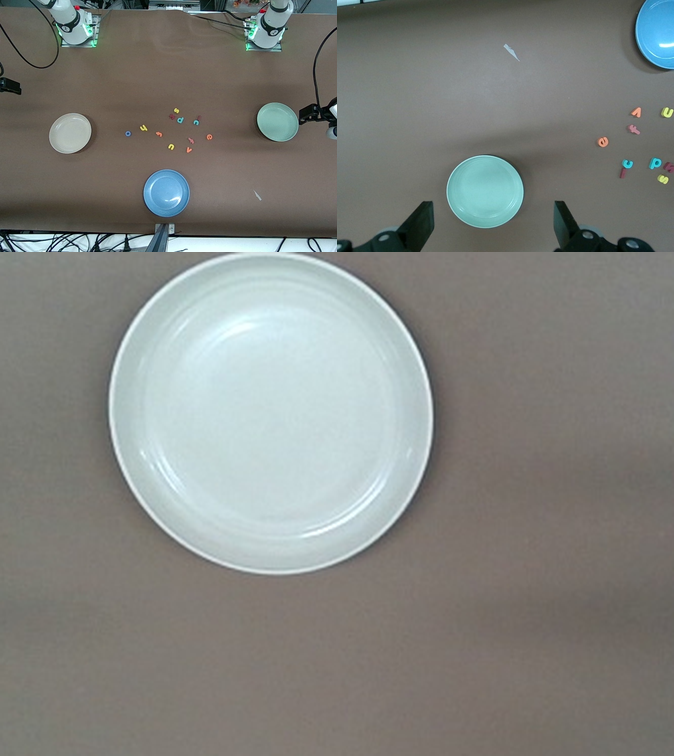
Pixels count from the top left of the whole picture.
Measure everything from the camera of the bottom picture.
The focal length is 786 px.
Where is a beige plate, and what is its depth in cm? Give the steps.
Position in the image: (272, 410)
Endpoints: (108, 414), (434, 414)
Apparent span = 434 - 108 = 326 px
Actual span ≈ 20.0 cm
Depth = focal length · actual span / apparent span = 786 · 20.0 / 326 = 48.2 cm
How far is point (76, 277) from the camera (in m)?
0.476
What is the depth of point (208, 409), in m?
0.498
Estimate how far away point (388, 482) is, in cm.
51.0
